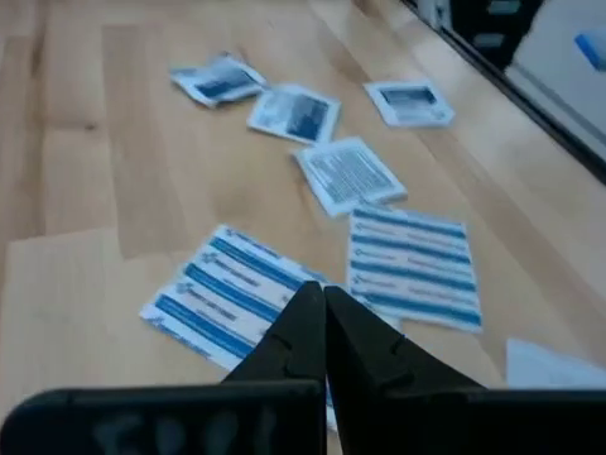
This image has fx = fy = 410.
Are the camera and the spot at (68, 57) separated by more than 170 mm? Answer yes or no.
Answer: yes
Are the camera and the spot at (504, 374) separated by more than 400 mm? Answer yes or no.
Answer: no
Are the camera and the spot at (97, 283) separated by more than 90 mm? Answer yes or no.
Answer: yes
